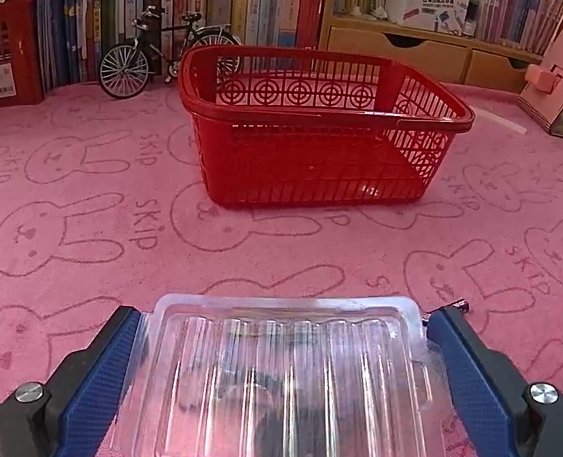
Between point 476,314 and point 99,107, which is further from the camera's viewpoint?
point 99,107

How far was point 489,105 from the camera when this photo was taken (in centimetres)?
54.1

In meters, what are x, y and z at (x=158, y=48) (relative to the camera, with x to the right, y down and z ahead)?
(-0.146, -0.211, 0.421)

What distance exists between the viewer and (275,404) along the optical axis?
0.324 feet

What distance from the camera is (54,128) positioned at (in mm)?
354

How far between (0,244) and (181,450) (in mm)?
226

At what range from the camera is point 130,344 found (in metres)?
0.102

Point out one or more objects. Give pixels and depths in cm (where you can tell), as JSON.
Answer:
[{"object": "pink bunny-print counter", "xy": [15, 233], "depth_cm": 24.0}, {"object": "miniature bicycle", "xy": [158, 52], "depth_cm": 41.6}, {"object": "red plastic basket", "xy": [321, 131], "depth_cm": 24.3}, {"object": "clear plastic blister tray", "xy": [283, 393]}]

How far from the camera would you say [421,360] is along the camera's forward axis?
0.105 meters

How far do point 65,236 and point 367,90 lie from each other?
306 millimetres

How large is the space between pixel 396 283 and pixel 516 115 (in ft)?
1.525

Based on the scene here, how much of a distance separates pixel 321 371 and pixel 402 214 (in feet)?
0.738

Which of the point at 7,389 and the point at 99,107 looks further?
the point at 99,107

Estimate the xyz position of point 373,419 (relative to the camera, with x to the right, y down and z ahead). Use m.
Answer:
(0.024, 0.051, 0.095)

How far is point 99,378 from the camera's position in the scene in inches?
3.17

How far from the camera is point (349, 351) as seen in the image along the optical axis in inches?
4.30

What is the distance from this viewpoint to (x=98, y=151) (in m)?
0.327

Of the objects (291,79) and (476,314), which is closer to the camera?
(476,314)
